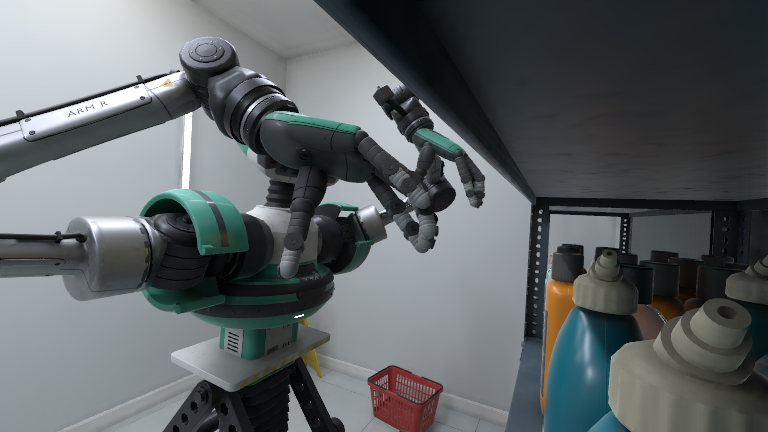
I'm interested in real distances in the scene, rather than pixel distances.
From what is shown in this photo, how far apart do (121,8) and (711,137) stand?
263.1 cm

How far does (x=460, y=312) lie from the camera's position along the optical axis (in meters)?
2.219

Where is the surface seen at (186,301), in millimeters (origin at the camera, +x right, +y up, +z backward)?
(-320, -138, -524)

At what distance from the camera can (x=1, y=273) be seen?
330 millimetres

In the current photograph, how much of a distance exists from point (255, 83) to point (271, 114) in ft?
0.118

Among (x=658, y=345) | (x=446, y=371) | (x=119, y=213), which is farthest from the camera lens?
(x=446, y=371)

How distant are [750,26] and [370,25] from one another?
0.342 ft

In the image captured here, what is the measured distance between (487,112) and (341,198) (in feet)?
8.376

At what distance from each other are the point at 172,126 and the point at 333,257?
77.21 inches

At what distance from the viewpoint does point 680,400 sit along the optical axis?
0.243 ft

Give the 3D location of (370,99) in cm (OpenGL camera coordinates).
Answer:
(-10.7, 92.7, -257.3)

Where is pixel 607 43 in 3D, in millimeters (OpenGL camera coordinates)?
(68, 52, -98)

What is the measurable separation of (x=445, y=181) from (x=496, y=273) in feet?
4.728

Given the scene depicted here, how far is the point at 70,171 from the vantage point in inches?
66.52

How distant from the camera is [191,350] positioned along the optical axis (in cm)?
66.3

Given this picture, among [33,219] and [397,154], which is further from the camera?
[397,154]

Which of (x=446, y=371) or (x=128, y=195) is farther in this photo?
(x=446, y=371)

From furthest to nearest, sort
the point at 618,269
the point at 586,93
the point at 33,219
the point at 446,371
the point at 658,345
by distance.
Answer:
the point at 446,371, the point at 33,219, the point at 618,269, the point at 586,93, the point at 658,345

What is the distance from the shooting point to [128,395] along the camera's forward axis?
1978 millimetres

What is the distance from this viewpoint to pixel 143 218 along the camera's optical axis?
1.499 feet

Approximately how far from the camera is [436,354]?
2.293 metres

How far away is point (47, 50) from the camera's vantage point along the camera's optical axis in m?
1.592

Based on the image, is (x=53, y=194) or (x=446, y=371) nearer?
(x=53, y=194)
